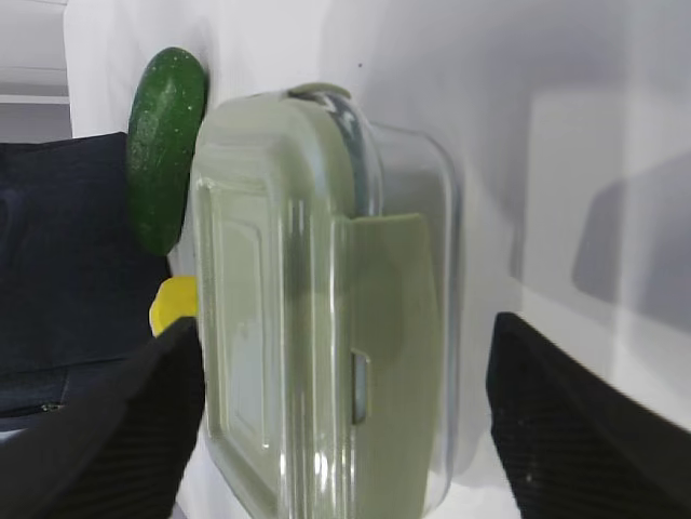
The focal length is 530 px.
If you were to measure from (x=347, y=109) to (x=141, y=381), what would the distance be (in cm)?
7.8

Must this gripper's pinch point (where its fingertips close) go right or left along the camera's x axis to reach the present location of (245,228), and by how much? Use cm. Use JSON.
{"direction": "left", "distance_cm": 2.9}

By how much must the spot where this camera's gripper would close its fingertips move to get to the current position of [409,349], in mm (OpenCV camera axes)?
(17, 2, 14)

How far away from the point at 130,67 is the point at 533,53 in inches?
18.12

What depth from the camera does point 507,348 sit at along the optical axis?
105mm

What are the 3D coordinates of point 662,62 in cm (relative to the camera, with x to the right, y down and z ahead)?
(6.7, -3.8, 11.5)

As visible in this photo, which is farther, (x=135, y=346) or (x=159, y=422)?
(x=135, y=346)

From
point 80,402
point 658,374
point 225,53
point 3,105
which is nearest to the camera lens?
point 80,402

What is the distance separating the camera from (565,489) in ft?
0.273

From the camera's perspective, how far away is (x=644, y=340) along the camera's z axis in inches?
4.87

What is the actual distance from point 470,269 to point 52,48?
1.108 m

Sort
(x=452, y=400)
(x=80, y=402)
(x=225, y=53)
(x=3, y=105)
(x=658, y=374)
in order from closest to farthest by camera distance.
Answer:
(x=80, y=402) → (x=658, y=374) → (x=452, y=400) → (x=225, y=53) → (x=3, y=105)

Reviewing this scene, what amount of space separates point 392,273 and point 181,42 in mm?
311

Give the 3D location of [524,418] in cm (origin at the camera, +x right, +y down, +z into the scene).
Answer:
(3.3, 3.3, 9.9)

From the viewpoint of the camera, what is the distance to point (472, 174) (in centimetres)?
16.2

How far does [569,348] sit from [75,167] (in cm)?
42.8

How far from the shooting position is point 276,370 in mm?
145

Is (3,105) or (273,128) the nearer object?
(273,128)

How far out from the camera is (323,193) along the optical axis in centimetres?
12.5

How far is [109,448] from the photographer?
7.6cm

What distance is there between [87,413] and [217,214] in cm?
10.4

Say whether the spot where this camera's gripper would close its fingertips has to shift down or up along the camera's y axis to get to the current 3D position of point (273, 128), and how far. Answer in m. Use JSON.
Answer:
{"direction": "up", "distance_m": 0.055}

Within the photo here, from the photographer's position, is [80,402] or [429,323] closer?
[80,402]

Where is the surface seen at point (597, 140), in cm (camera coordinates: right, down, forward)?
(6.0, -2.4, 12.8)

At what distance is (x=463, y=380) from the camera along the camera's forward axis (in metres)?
0.173

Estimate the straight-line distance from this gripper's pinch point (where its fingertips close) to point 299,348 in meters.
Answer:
0.020

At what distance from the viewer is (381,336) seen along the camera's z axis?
0.129 metres
